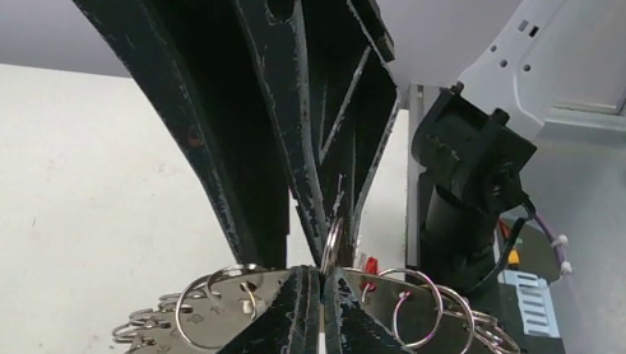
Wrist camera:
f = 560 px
Is the camera closer to point (618, 251) than to point (473, 18)?
Answer: yes
How far into the scene is point (393, 8), counting from the camera? Give it in inches. Roughly is fine. Digits only.
Answer: 28
Along the viewing direction, how far away is point (473, 112)? Give it in inches. Roughly is fine. Digits only.
Answer: 17
